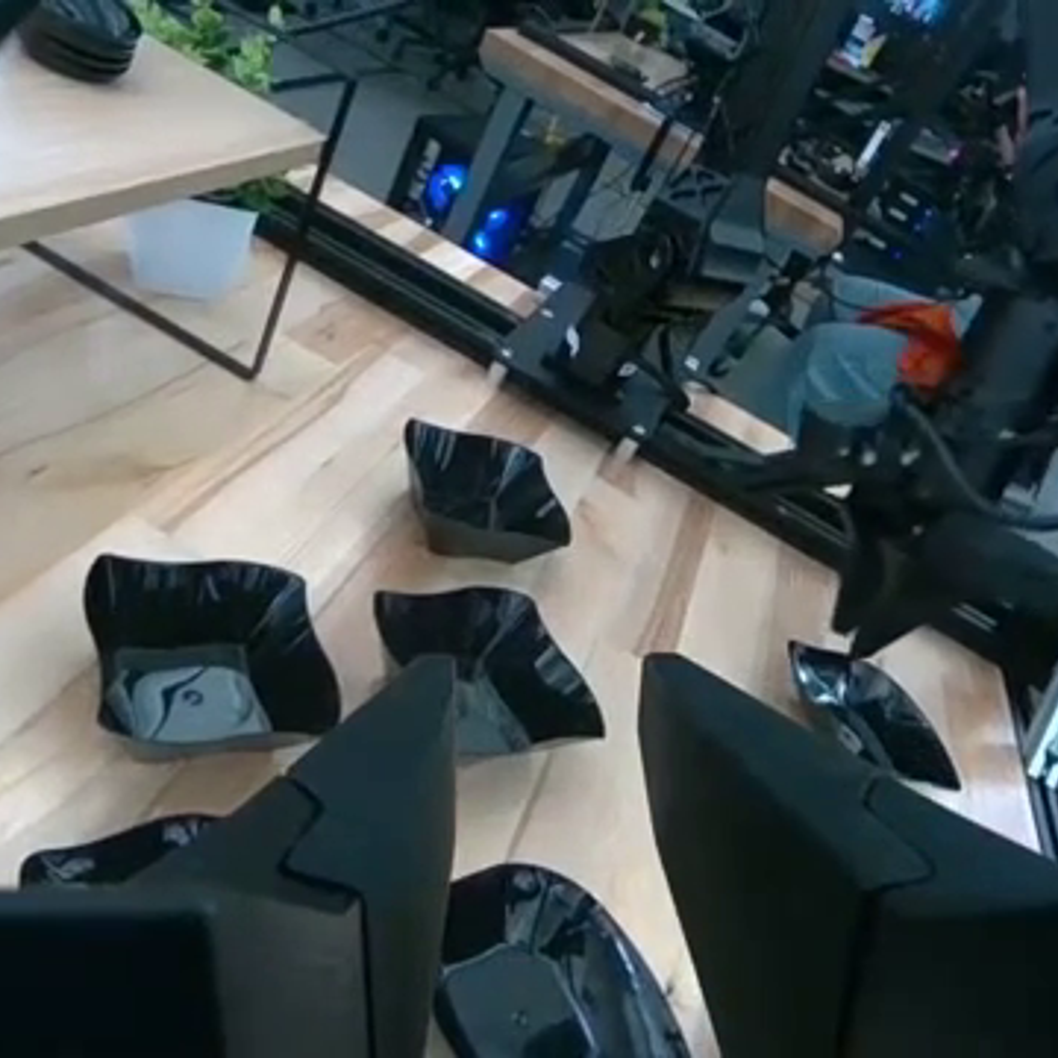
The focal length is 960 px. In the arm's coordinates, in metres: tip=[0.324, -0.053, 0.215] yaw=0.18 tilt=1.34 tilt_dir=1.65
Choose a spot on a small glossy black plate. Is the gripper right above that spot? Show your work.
Small glossy black plate: at (551, 988)
Spot straight below the gripper: below the image
Gap right in the image ≈ 0.105 m
Gap up in the image ≈ 0.105 m
Image right, in the arm's axes = (cos(yaw), sin(yaw)) = (cos(0.18), sin(0.18)) = (0.984, 0.179)
Image up, in the arm's axes = (-sin(yaw), cos(yaw)) = (-0.179, 0.984)
Move = gap right · image right + gap up · image up = 0.105 · (0.984, 0.179) + 0.105 · (-0.179, 0.984) = (0.085, 0.122) m
Goal = tip + move = (0.324, -0.053) + (0.085, 0.122) = (0.409, 0.069) m
Length of the move = √(0.085² + 0.122²) = 0.149 m
Lined up (within 0.02 m)? 0.149 ≥ 0.02, so no
